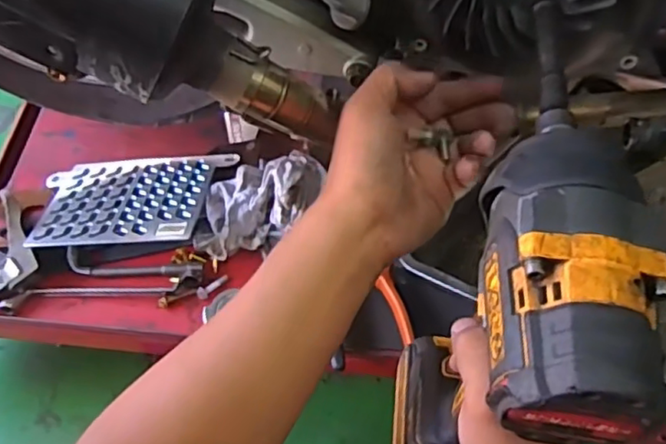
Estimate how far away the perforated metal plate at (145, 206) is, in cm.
65.0
